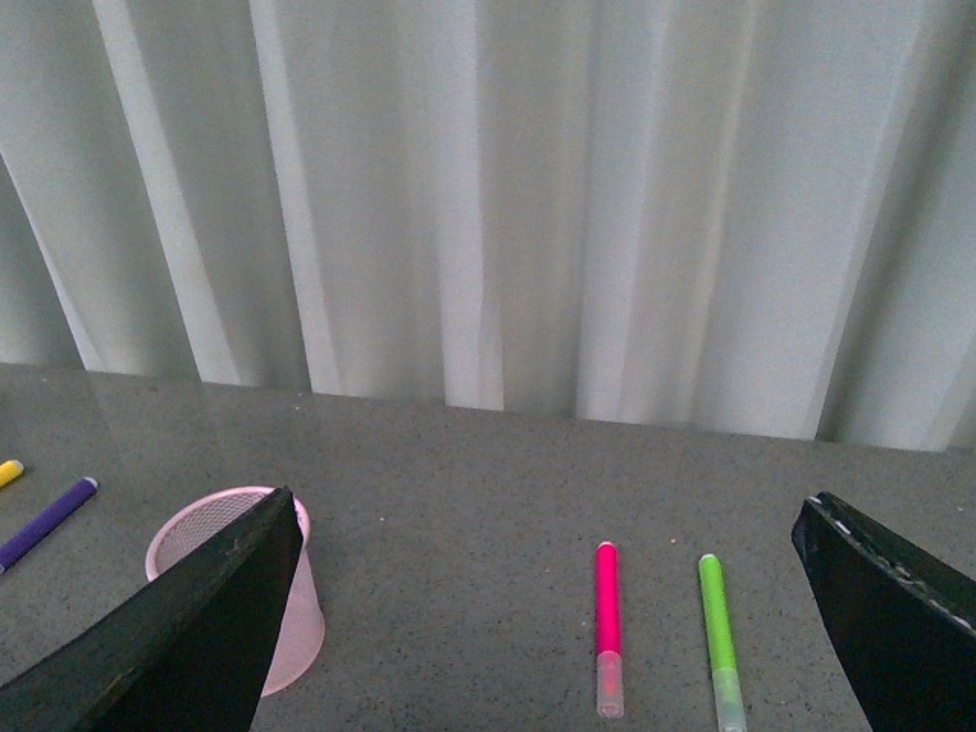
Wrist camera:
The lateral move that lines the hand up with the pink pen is three inches to the right.
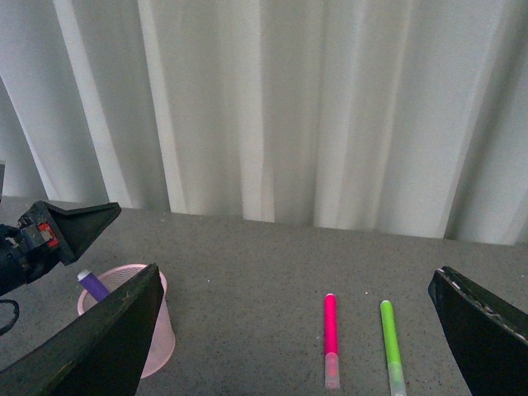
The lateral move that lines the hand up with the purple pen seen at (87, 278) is eight inches to the left.
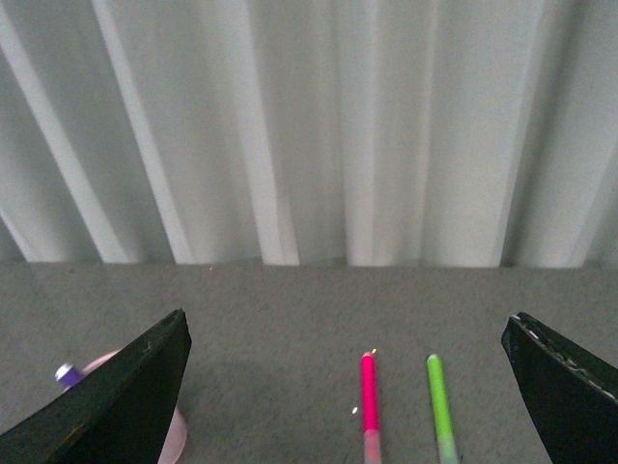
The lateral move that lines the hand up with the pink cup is five inches to the left.
